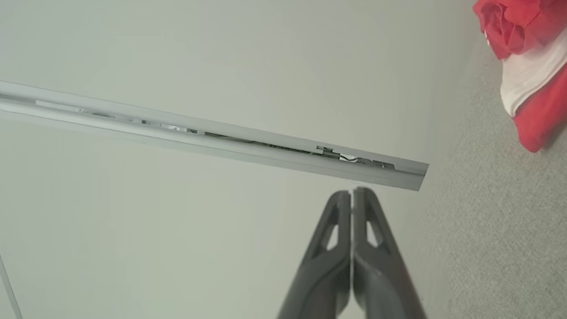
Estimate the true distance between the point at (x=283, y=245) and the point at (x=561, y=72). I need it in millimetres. About 740 millimetres
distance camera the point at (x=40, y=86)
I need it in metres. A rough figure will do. About 0.74 metres
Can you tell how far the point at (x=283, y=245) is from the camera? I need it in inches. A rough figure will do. About 34 inches
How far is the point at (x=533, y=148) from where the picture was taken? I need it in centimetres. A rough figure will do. About 20 centimetres
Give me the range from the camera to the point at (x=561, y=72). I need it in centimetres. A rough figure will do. About 19 centimetres
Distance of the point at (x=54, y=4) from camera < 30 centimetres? No
